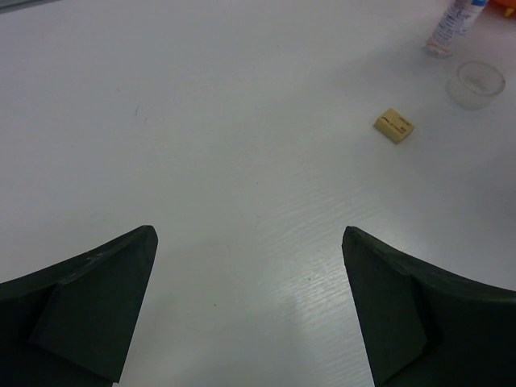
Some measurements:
### Planning a pinch grasp: is the tan eraser narrower than the 2 centimetres finger gap? Answer yes or no.
No

### Along the viewing direction, how far away is the tan eraser? (in cm)
31.1

